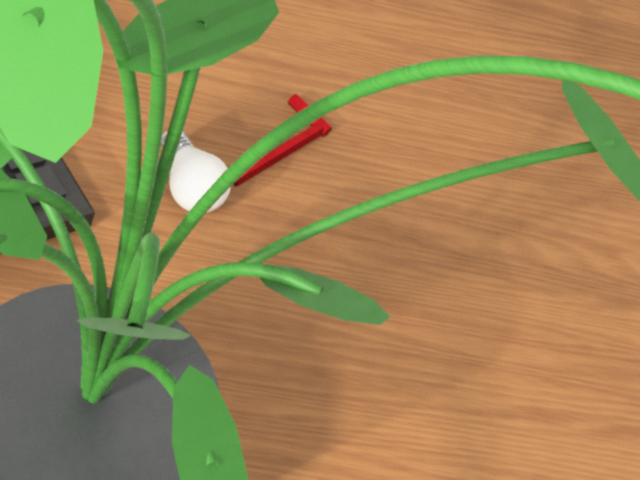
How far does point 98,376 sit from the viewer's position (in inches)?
20.77

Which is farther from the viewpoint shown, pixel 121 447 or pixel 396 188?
pixel 396 188

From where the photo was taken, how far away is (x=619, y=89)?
12.96 inches

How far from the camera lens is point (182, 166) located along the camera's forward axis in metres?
0.69

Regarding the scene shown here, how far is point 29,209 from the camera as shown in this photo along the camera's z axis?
43.3cm

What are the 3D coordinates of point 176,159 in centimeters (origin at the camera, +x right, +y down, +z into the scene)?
(-6.2, -3.5, 69.8)

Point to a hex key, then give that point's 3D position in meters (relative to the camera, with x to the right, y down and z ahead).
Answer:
[290, 144], at (-0.013, -0.043, 0.739)

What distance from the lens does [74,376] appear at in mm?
544

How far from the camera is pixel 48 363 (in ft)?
1.78

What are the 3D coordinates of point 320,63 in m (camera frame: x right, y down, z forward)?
(0.000, -0.085, 0.785)

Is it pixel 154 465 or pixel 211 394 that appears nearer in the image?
pixel 211 394

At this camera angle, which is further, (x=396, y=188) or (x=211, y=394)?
(x=396, y=188)

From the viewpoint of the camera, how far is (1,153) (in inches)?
20.22

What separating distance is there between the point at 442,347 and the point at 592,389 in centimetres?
7.0

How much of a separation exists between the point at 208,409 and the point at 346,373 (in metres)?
0.23

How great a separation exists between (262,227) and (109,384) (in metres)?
0.19

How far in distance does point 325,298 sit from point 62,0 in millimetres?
166

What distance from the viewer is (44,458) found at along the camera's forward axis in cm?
52.2
